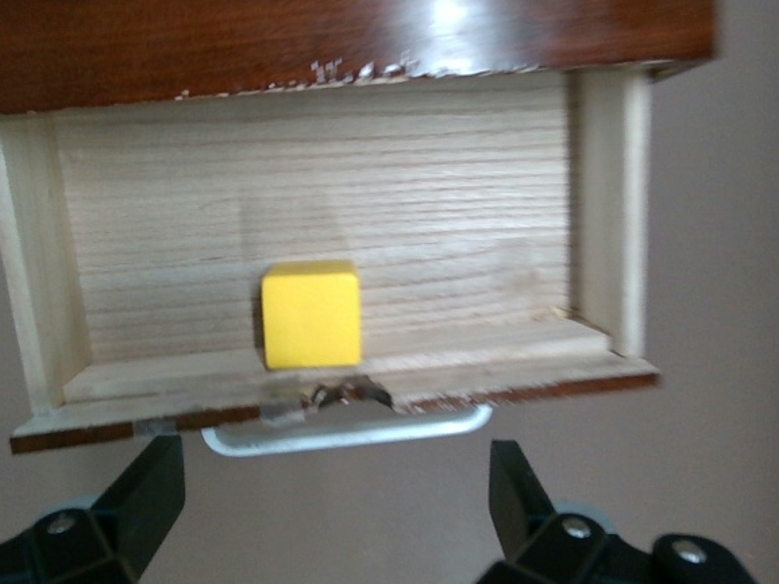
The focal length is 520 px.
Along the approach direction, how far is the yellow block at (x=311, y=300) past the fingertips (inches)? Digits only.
4.3
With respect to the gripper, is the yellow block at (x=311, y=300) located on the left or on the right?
left
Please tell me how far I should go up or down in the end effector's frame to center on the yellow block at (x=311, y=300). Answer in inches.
1.1 up
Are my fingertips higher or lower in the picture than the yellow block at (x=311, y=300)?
lower
